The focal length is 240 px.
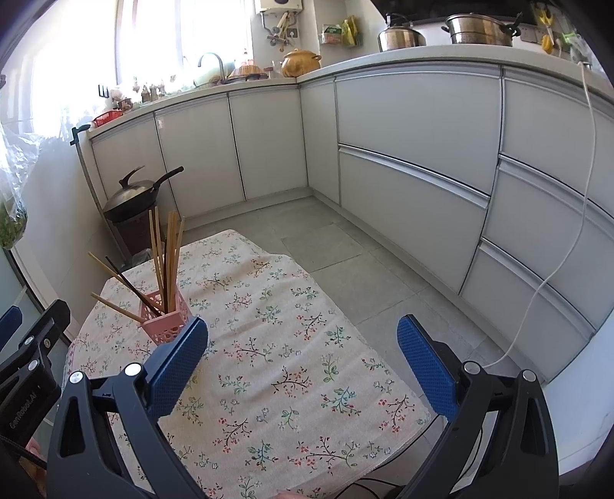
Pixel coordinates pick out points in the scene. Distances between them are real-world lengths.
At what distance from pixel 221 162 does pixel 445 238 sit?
44.34 inches

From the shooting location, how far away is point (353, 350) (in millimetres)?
335

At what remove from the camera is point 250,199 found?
1.37 meters

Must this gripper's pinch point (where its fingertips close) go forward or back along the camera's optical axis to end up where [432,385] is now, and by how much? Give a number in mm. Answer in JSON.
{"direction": "back", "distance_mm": 59}

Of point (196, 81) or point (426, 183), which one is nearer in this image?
point (426, 183)

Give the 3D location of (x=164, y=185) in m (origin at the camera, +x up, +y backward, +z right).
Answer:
(0.371, -1.089, -0.754)

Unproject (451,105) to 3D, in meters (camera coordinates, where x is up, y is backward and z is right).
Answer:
(0.372, -0.417, 0.372)

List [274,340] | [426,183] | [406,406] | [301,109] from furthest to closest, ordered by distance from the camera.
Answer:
1. [301,109]
2. [426,183]
3. [274,340]
4. [406,406]

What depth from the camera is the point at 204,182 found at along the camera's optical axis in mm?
1189

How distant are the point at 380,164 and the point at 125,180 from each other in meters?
1.10

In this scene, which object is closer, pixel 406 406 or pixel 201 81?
pixel 406 406

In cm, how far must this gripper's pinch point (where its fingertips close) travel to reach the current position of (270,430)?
22.6

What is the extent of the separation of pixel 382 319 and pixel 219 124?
117.4 centimetres

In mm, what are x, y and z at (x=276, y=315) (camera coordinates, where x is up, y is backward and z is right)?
(-109, -410, -47)

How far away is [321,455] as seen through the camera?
20.8 centimetres

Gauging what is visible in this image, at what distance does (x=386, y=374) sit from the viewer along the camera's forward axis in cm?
29.5

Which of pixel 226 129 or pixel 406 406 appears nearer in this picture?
pixel 406 406

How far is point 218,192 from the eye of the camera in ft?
4.12

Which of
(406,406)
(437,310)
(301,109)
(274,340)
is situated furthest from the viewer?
(301,109)

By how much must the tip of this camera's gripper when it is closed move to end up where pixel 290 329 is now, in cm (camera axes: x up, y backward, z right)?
(-9.0, -25.3, -2.2)

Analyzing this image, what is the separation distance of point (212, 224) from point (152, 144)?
599 millimetres

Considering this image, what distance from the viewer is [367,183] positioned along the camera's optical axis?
2.938 feet

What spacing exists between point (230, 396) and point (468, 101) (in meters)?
0.76

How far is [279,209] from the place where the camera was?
4.638ft

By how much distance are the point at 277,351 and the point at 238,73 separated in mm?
1486

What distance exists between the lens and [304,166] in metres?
1.38

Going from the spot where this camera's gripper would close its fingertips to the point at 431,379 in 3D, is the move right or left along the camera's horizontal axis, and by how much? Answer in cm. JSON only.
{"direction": "right", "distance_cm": 4.8}
